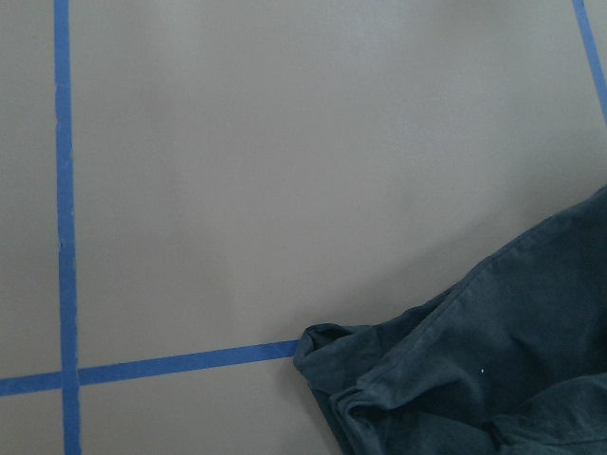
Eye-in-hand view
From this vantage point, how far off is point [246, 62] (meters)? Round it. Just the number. 0.32
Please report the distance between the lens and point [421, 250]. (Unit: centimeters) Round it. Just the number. 30
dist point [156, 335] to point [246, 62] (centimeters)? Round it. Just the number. 20
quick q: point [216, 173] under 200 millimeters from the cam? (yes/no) No.
